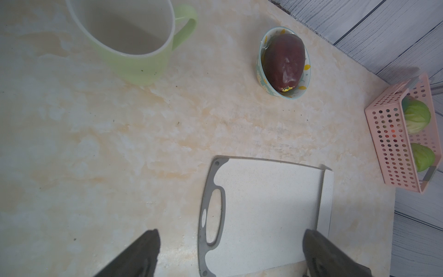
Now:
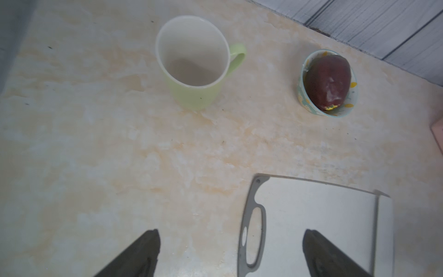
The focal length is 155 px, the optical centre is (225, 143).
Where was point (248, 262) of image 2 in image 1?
[208, 241]
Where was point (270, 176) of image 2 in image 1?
[230, 158]
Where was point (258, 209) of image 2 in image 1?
[217, 191]
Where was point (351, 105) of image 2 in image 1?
[304, 87]
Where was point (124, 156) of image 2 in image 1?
[46, 142]
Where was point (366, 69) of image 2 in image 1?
[319, 53]
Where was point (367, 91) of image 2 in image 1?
[319, 74]
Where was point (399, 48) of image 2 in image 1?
[347, 35]
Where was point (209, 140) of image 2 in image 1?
[162, 121]
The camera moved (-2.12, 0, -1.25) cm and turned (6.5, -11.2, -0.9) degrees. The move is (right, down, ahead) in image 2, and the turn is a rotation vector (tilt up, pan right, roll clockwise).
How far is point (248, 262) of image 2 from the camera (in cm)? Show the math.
Same point in image 1: (208, 241)
Lens distortion: small, but non-square pixels can throw off triangulation
Depth ≈ 26.1 cm
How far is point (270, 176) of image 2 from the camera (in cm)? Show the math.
Same point in image 1: (230, 158)
Lens distortion: small
Corrected for the turn = (230, 158) rotated by (-6.5, 11.2, 0.9) degrees = (261, 177)
Parallax in x = 261 - 270 = -9 px, too small to triangulate
Depth ≈ 28.7 cm
